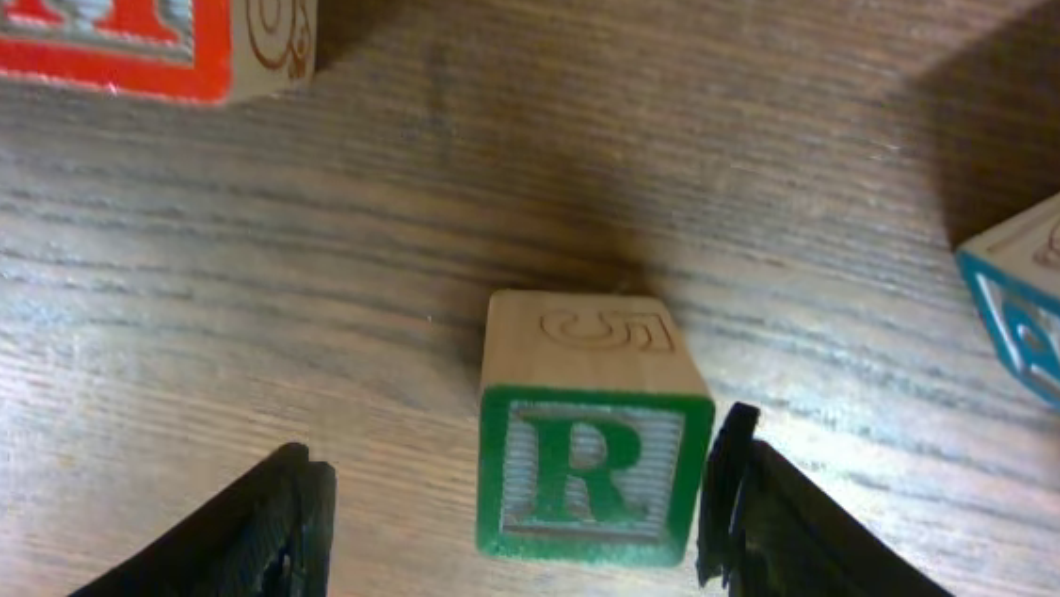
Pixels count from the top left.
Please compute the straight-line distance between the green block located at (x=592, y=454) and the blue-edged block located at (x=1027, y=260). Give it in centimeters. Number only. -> 6.9
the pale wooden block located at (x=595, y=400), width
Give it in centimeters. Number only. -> 3.0
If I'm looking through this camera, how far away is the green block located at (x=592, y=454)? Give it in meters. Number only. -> 0.081
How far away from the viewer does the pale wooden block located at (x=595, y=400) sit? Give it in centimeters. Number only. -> 7.8
